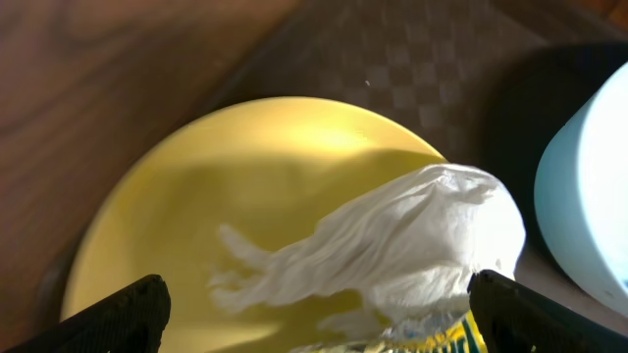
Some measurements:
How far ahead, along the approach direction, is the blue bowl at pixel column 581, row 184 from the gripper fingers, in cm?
Around 2.3 centimetres to go.
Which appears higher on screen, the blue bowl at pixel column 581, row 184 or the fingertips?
The blue bowl at pixel column 581, row 184 is higher in the picture.
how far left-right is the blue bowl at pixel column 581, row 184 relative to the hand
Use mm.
For the blue bowl at pixel column 581, row 184: 90 millimetres right.
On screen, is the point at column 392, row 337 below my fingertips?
Yes.
